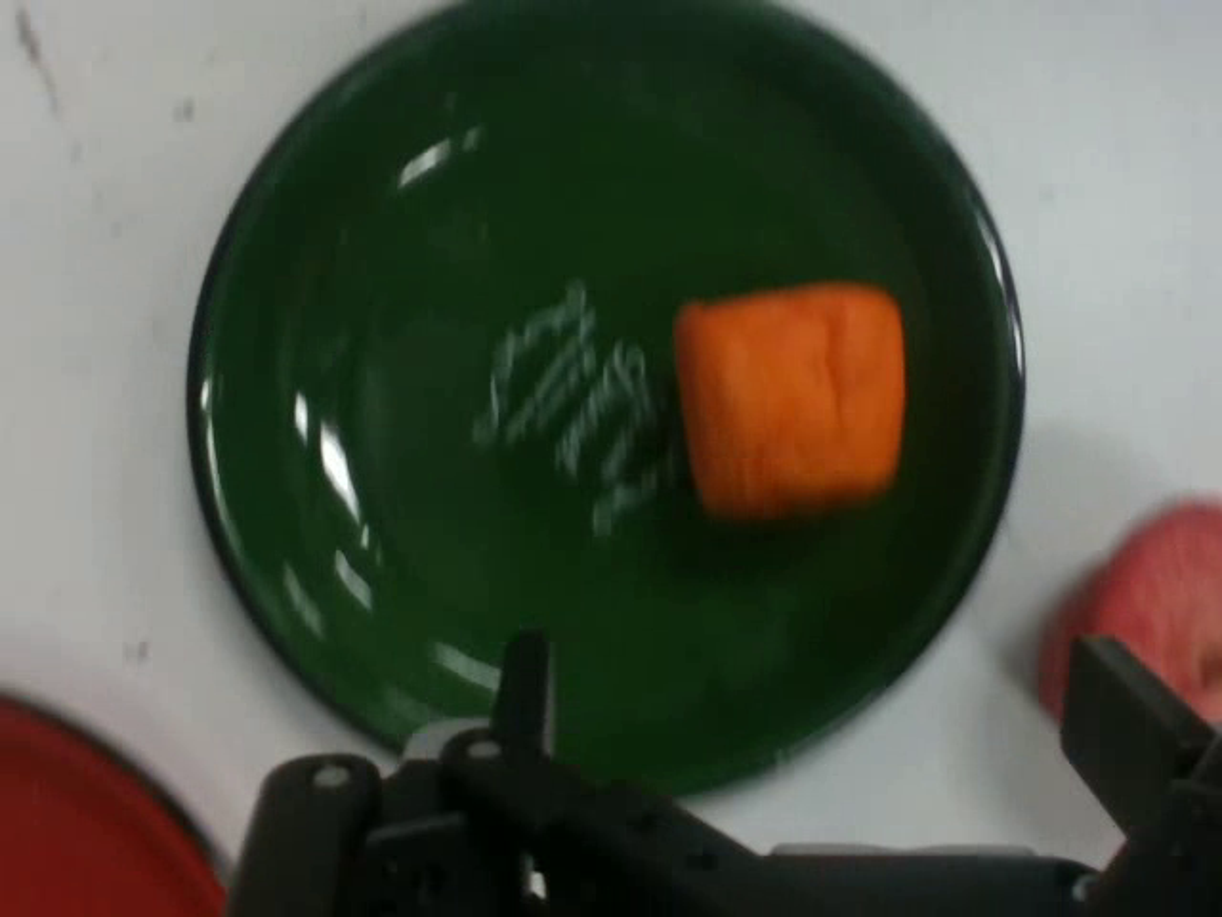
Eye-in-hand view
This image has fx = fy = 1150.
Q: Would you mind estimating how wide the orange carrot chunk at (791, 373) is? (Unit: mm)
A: approx. 55 mm
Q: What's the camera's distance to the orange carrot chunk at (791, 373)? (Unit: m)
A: approx. 0.280 m
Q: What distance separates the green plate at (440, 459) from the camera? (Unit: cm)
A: approx. 34.1 cm
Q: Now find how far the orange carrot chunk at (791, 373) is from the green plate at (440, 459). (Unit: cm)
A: approx. 11.5 cm
